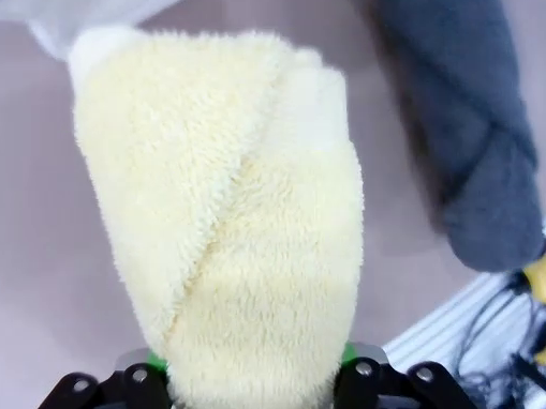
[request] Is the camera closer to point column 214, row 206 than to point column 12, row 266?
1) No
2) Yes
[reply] 2
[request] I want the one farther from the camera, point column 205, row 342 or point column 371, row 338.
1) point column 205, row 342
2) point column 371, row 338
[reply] 2
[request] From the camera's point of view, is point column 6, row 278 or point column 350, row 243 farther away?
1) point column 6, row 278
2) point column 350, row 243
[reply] 1
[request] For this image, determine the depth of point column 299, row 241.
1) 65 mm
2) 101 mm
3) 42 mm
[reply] 2
